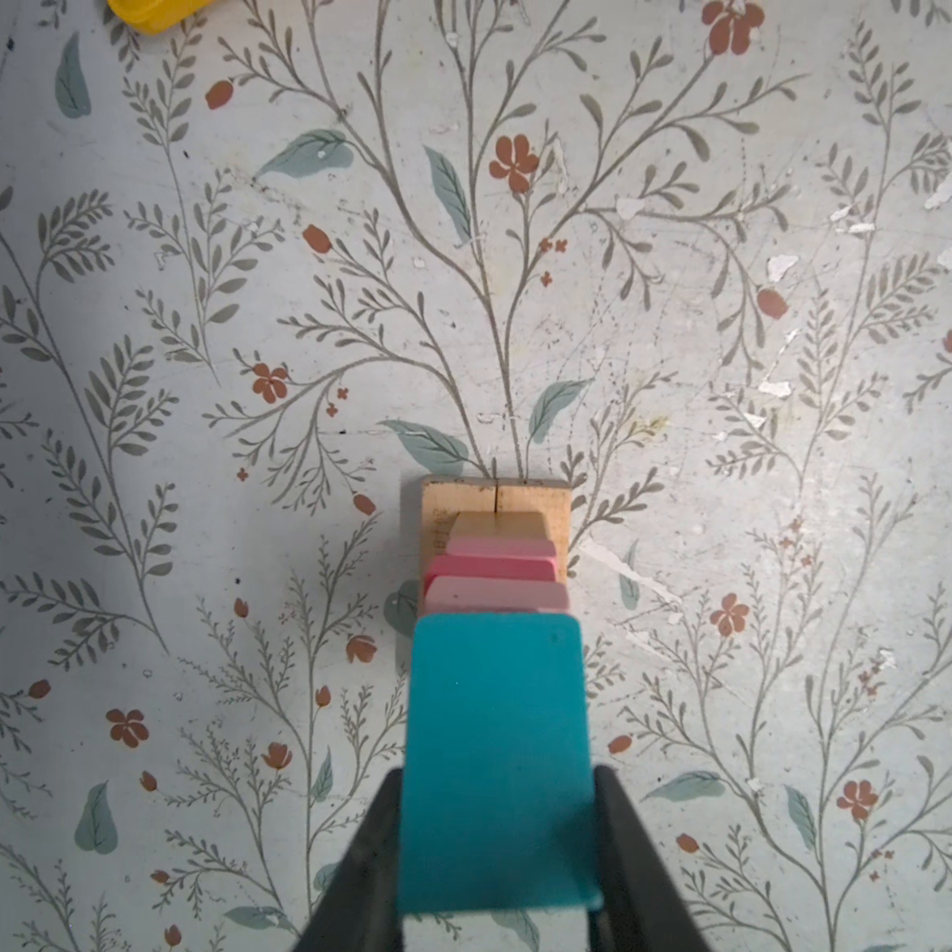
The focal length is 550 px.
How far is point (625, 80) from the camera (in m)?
0.170
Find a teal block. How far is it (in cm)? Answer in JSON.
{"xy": [498, 846], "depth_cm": 8.1}
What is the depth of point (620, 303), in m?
0.182
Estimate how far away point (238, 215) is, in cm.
18.1
